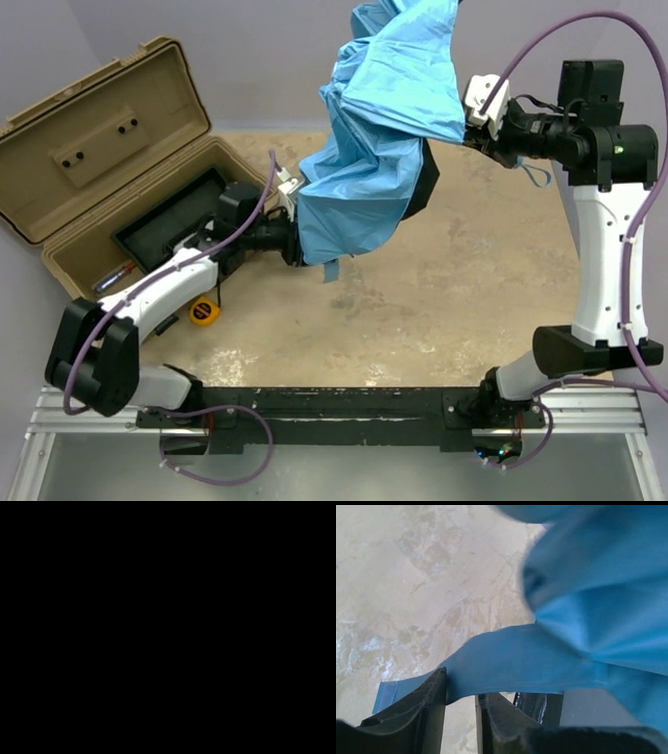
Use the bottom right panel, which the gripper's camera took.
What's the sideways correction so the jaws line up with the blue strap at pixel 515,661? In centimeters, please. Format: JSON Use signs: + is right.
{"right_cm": 2.7}
